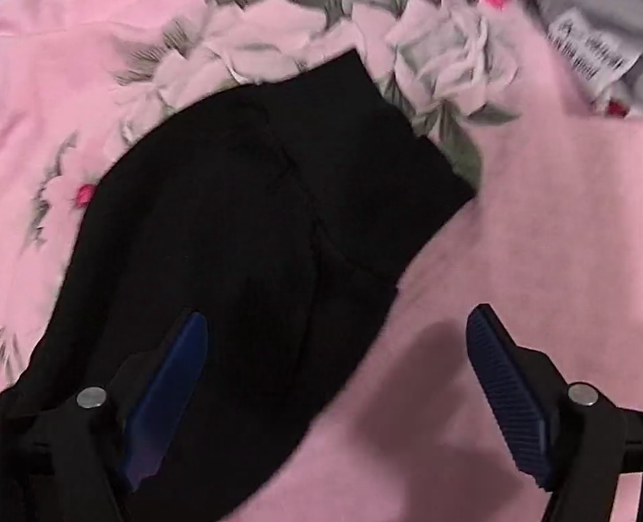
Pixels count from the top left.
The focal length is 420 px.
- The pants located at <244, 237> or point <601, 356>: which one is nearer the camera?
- Point <601, 356>.
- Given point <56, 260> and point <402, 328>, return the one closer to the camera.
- Point <402, 328>.
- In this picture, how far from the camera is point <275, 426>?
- Approximately 5.2 in.
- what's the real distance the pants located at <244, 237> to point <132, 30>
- Approximately 6.5 in.
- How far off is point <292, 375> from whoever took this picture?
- Approximately 5.3 in.
